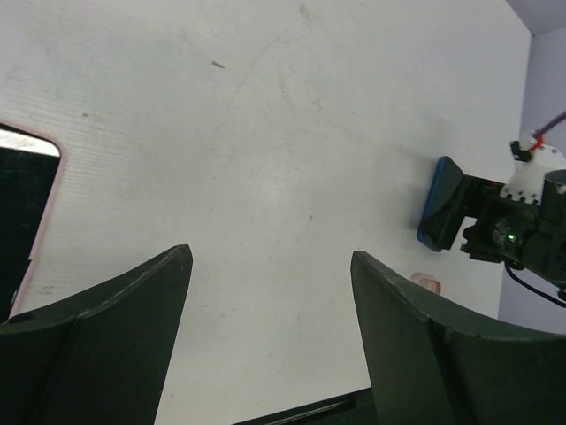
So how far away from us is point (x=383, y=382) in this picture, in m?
0.101
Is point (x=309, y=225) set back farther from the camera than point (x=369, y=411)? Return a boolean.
false
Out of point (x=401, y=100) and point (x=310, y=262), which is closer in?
point (x=310, y=262)
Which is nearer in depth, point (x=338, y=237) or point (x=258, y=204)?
point (x=258, y=204)
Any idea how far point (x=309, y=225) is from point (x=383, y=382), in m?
0.297
